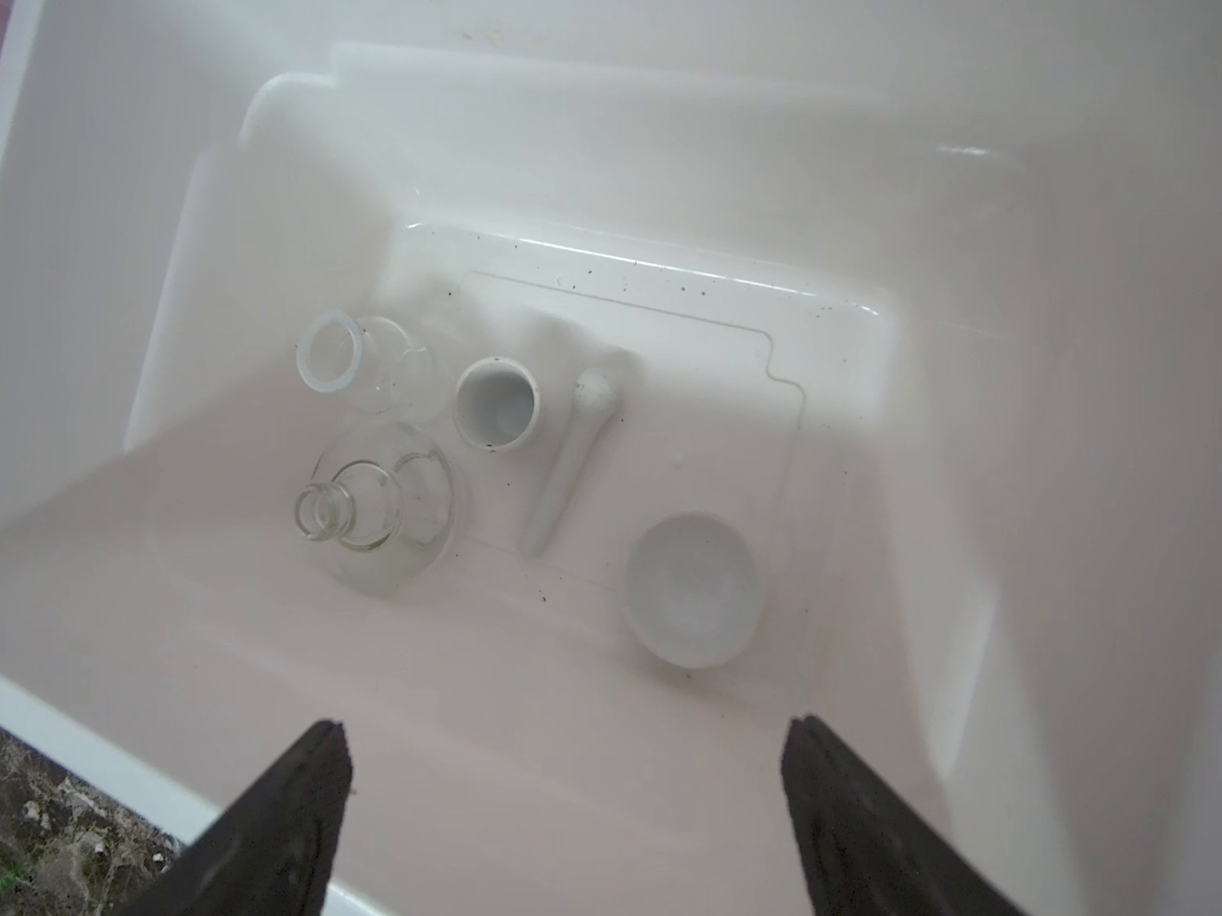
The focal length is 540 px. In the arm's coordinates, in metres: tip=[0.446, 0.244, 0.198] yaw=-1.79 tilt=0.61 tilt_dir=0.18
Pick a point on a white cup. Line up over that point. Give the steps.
White cup: pixel (496, 404)
Spot straight below the gripper: (647, 593)
Error right in the picture ≈ -0.070 m
Error up in the picture ≈ 0.085 m
Picture right, in the arm's axes = (cos(yaw), sin(yaw)) = (cos(-1.79), sin(-1.79)) = (-0.217, -0.976)
Picture up, in the arm's axes = (-sin(yaw), cos(yaw)) = (0.976, -0.217)
Move = error right × picture right + error up × picture up = -0.070 × (-0.217, -0.976) + 0.085 × (0.976, -0.217) = (0.098, 0.050) m
New position = tip + move = (0.446, 0.244) + (0.098, 0.050) = (0.544, 0.294) m
Length of the move = √(0.098² + 0.050²) = 0.110 m
Lined up before moving (within 0.02 m)? 0.110 ≥ 0.02, so no
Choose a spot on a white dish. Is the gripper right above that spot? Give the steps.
White dish: pixel (692, 587)
Spot straight below the gripper: (647, 593)
Error right in the picture ≈ 0.020 m
Error up in the picture ≈ 0.003 m
Picture right, in the arm's axes = (cos(yaw), sin(yaw)) = (cos(-1.79), sin(-1.79)) = (-0.217, -0.976)
Picture up, in the arm's axes = (-sin(yaw), cos(yaw)) = (0.976, -0.217)
Move = error right × picture right + error up × picture up = 0.020 × (-0.217, -0.976) + 0.003 × (0.976, -0.217) = (-0.001, -0.020) m
New position = tip + move = (0.446, 0.244) + (-0.001, -0.020) = (0.445, 0.224) m
Length of the move = √((-0.001)² + (-0.020)²) = 0.02002 m
Lined up (within 0.02 m)? 0.02002 ≥ 0.02, so no
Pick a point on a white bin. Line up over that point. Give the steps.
White bin: pixel (133, 212)
Spot straight below the gripper: (647, 593)
Error right in the picture ≈ -0.174 m
Error up in the picture ≈ 0.141 m
Picture right, in the arm's axes = (cos(yaw), sin(yaw)) = (cos(-1.79), sin(-1.79)) = (-0.217, -0.976)
Picture up, in the arm's axes = (-sin(yaw), cos(yaw)) = (0.976, -0.217)
Move = error right × picture right + error up × picture up = -0.174 × (-0.217, -0.976) + 0.141 × (0.976, -0.217) = (0.175, 0.139) m
New position = tip + move = (0.446, 0.244) + (0.175, 0.139) = (0.621, 0.383) m
Length of the move = √(0.175² + 0.139²) = 0.223 m
Lined up before moving (within 0.02 m)? 0.223 ≥ 0.02, so no
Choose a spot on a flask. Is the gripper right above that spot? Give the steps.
Flask: pixel (381, 511)
Spot straight below the gripper: (647, 593)
Error right in the picture ≈ -0.116 m
Error up in the picture ≈ 0.036 m
Picture right, in the arm's axes = (cos(yaw), sin(yaw)) = (cos(-1.79), sin(-1.79)) = (-0.217, -0.976)
Picture up, in the arm's axes = (-sin(yaw), cos(yaw)) = (0.976, -0.217)
Move = error right × picture right + error up × picture up = -0.116 × (-0.217, -0.976) + 0.036 × (0.976, -0.217) = (0.060, 0.105) m
New position = tip + move = (0.446, 0.244) + (0.060, 0.105) = (0.506, 0.349) m
Length of the move = √(0.060² + 0.105²) = 0.121 m
Lined up (within 0.02 m)? 0.121 ≥ 0.02, so no
